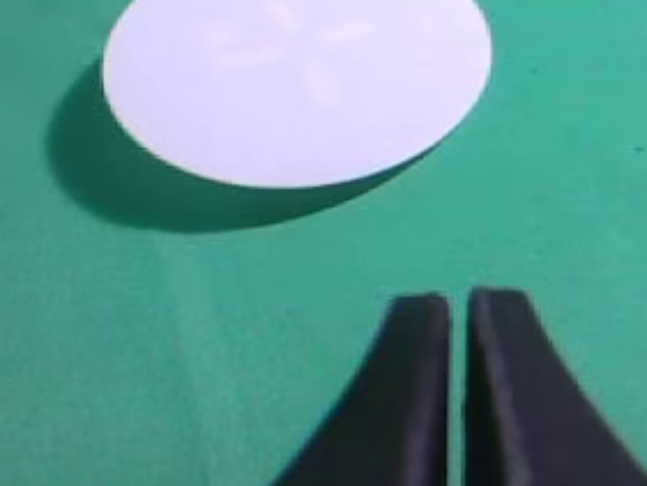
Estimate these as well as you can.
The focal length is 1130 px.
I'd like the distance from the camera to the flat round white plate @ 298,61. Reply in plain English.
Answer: Its depth is about 344 mm.
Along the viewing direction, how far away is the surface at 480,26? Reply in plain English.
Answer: I'd say 345 mm.
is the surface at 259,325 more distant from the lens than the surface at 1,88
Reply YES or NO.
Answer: NO
